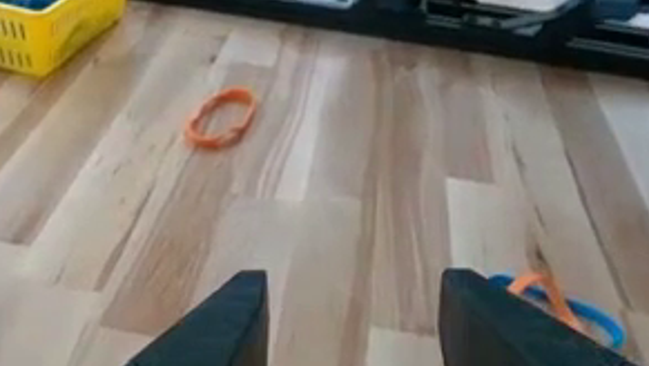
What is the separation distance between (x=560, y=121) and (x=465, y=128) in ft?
0.275

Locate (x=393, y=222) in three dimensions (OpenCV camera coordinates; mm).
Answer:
(40, 23, 427)

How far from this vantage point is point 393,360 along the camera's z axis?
0.342 metres

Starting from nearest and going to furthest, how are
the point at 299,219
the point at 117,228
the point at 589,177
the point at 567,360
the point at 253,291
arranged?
the point at 567,360, the point at 253,291, the point at 117,228, the point at 299,219, the point at 589,177

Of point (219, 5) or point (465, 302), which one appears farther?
point (219, 5)

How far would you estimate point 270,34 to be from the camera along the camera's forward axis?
614 millimetres

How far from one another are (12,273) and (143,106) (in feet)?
0.581

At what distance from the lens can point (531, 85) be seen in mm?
601

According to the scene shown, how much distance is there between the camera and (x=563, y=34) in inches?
24.97

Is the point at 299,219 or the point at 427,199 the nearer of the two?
the point at 299,219

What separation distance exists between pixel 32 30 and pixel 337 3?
10.61 inches

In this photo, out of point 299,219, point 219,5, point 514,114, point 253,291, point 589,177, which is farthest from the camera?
point 219,5

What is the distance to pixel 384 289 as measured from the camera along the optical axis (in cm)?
38.1

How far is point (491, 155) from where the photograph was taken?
19.84 inches

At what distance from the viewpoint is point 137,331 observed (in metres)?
0.334

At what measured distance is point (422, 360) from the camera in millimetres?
344

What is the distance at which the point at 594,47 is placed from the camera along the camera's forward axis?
638 millimetres

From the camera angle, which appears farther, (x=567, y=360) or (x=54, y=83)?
(x=54, y=83)

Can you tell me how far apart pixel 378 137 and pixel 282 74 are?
0.104 meters

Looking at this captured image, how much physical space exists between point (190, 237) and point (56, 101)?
168mm

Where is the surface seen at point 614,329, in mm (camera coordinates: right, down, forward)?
(148, 75, 374)

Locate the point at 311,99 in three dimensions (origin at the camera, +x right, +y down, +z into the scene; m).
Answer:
(-0.011, -0.062, 0.536)
